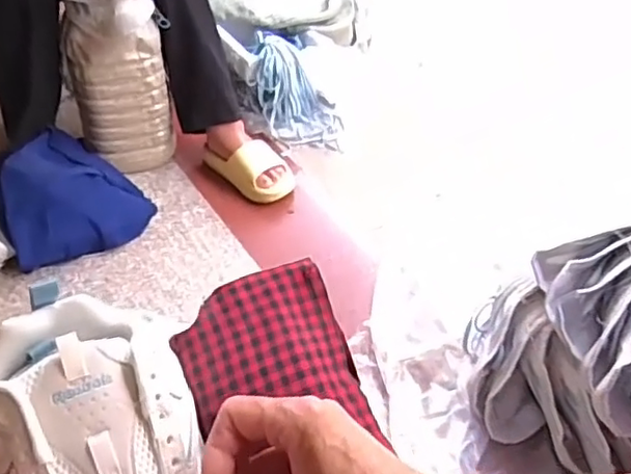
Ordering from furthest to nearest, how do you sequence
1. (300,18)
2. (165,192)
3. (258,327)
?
(300,18) → (165,192) → (258,327)

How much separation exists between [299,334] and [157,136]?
952 millimetres

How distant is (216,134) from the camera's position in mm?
1241

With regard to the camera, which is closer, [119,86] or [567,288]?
[567,288]

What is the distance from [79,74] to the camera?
44.99 inches

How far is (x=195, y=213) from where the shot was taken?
121.4 centimetres

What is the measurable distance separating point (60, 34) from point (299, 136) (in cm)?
51.9

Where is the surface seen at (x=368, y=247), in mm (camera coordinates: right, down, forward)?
(98, 20, 1150)

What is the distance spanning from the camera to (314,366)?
0.394 meters

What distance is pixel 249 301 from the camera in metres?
0.416

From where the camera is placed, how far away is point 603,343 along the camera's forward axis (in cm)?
68.9

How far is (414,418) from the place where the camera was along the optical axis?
2.838 ft

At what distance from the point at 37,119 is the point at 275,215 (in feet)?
1.532

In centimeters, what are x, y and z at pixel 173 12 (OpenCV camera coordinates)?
(-25.9, -40.9, 115.7)

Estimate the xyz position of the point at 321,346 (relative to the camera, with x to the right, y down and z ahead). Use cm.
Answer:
(0.4, 7.1, 40.8)

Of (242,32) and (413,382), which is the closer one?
(413,382)

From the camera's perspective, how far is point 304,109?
1399mm

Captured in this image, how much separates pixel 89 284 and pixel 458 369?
2.061ft

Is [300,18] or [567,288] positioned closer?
[567,288]

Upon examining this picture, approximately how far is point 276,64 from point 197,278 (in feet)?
1.668

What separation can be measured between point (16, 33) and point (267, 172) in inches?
19.43

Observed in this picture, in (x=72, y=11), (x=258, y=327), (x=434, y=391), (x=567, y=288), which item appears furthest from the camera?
(x=72, y=11)

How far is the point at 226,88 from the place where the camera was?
122.3cm
